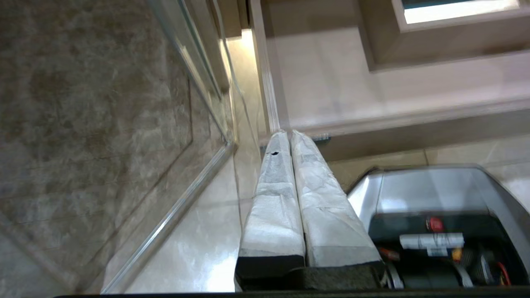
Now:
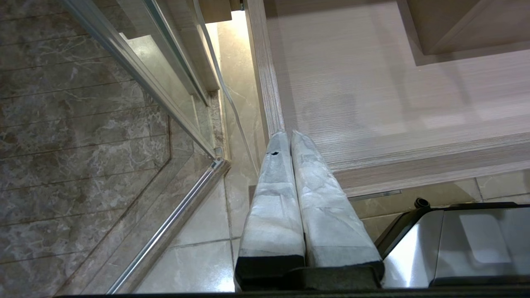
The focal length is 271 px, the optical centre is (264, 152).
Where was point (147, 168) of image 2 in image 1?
[174, 148]
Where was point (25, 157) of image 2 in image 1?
[80, 138]
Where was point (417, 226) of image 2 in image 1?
[367, 178]
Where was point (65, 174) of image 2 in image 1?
[111, 152]
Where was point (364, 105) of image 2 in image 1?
[334, 98]
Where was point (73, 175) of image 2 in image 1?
[117, 152]
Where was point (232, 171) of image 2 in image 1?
[240, 151]
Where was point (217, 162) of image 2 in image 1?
[228, 143]
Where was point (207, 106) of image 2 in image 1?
[221, 101]
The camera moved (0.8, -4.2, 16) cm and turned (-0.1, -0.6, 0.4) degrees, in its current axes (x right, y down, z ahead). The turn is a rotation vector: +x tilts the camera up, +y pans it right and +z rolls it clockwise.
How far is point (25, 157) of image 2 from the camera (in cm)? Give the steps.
Same point in image 1: (80, 138)
Lens distortion: small
With the camera's turn undone = (80, 138) rotated by (0.1, 0.6, -0.4) degrees = (84, 139)
Parallax in x = 84 - 25 = 59 px
Pixels from centre = 84 - 264 = -180 px
Depth = (focal length * move right - pixels from centre * move ahead) / parallax = (271 * 0.8 - (-180) * 16) / 59 = (216.8 - (-2880)) / 59 = 3096.8 / 59 = 52.5 cm
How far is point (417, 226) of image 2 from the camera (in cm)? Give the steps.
Same point in image 1: (367, 178)
Lens distortion: small
With the camera's turn undone = (367, 178) rotated by (0.1, 0.6, -0.4) degrees = (370, 177)
Parallax in y = 177 - 226 = -49 px
Pixels from centre = 177 - 152 = 25 px
Depth = (focal length * move down - pixels from centre * move ahead) / parallax = (271 * (-4.2) - 25 * 16) / (-49) = (-1138.2 - 400) / (-49) = -1538.2 / (-49) = 31.4 cm
